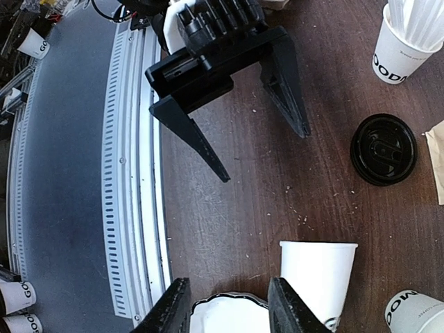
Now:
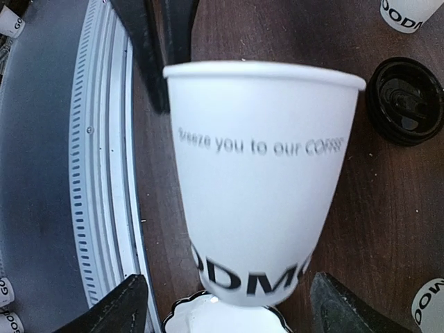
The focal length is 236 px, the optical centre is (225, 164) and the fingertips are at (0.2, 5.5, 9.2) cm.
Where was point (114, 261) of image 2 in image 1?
[141, 270]
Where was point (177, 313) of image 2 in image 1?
[196, 312]
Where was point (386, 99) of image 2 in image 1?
[367, 148]
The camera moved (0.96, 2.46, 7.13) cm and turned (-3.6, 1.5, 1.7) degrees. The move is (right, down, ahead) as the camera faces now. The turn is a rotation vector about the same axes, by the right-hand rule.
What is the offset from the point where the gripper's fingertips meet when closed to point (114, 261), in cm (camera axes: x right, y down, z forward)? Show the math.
Same point in image 1: (141, 270)
Lens distortion: too large to triangulate
Depth by eye ≈ 27.4 cm
Right of the camera ≈ -15.0 cm
Down from the camera ≈ 12.9 cm
From the fingertips = (right, down, depth) - fingertips = (-15.0, 12.9, 27.4) - (0.2, 5.5, 9.2) = (-15.2, 7.4, 18.2) cm
Would closing now pinch that exact spot? no
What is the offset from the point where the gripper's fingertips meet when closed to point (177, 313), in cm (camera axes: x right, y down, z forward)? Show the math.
Same point in image 1: (196, 312)
Lens distortion: too large to triangulate
Depth by eye ≈ 20.8 cm
Right of the camera ≈ -5.0 cm
Down from the camera ≈ 15.4 cm
From the fingertips = (right, down, depth) - fingertips = (-5.0, 15.4, 20.8) - (0.2, 5.5, 9.2) = (-5.2, 9.9, 11.6) cm
Would closing now pinch that exact spot? no
